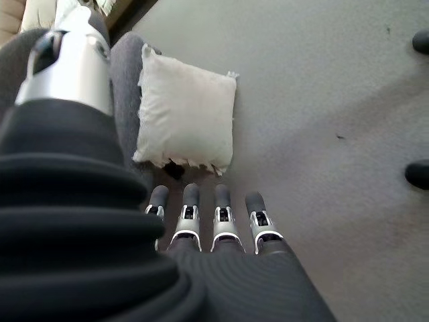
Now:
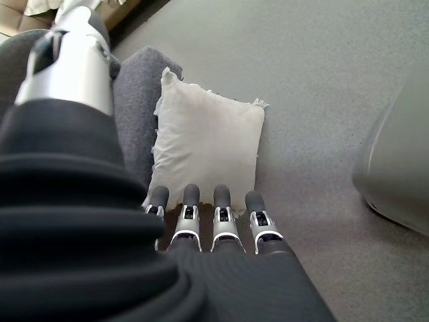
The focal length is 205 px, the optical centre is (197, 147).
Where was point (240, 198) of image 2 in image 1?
[220, 153]
